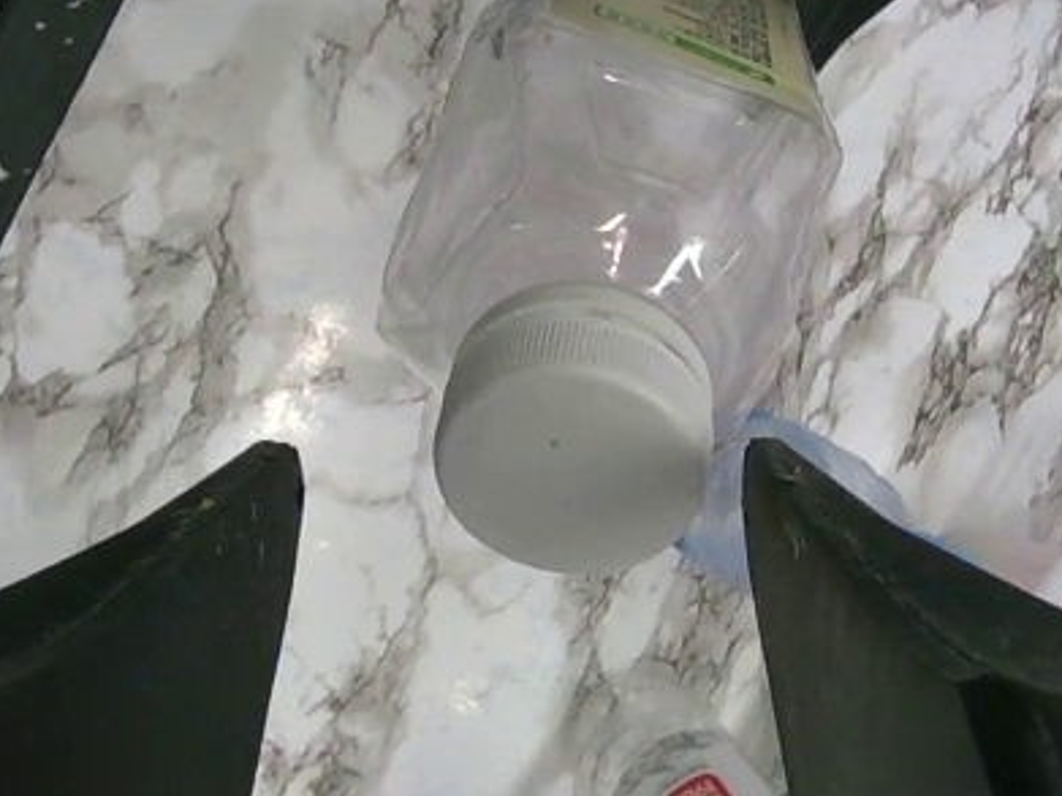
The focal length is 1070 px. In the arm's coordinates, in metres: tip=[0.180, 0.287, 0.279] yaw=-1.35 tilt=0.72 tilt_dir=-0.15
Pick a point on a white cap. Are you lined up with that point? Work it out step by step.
White cap: at (574, 417)
Spot straight below the gripper: (517, 466)
Error right in the picture ≈ 0.007 m
Error up in the picture ≈ 0.008 m
Picture right, in the arm's axes = (cos(yaw), sin(yaw)) = (cos(-1.35), sin(-1.35)) = (0.219, -0.976)
Picture up, in the arm's axes = (-sin(yaw), cos(yaw)) = (0.976, 0.219)
Move = error right × picture right + error up × picture up = 0.007 × (0.219, -0.976) + 0.008 × (0.976, 0.219) = (0.009, -0.005) m
Target = tip + move = (0.180, 0.287) + (0.009, -0.005) = (0.189, 0.282) m
Length of the move = √(0.009² + (-0.005)²) = 0.010 m
Lined up (within 0.02 m)? 0.010 < 0.02, so yes
